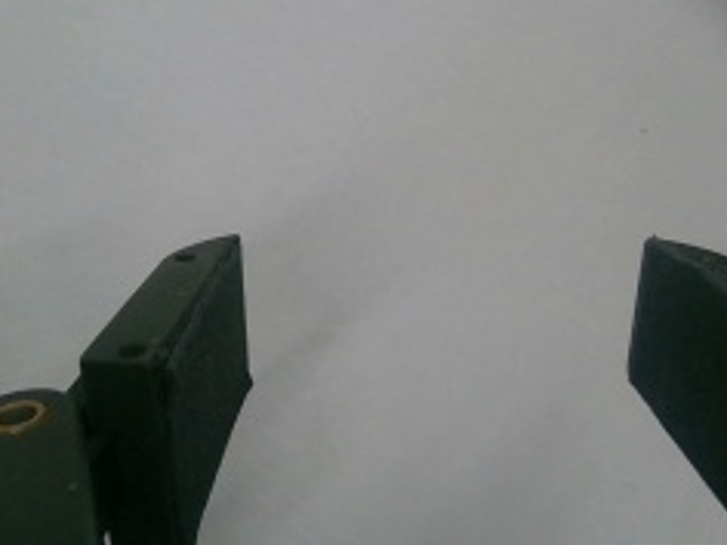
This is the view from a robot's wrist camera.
the spot at (294,404) depth estimate = 15.3 cm.
closest to lens, the spot at (383,44) or the spot at (358,417) = The spot at (358,417).
straight-line distance the spot at (263,266) to the spot at (294,404) = 3.5 cm.
nearest to cam (the spot at (710,220)|the spot at (118,167)) = The spot at (118,167).
the spot at (466,524) range from camera = 15.7 cm.
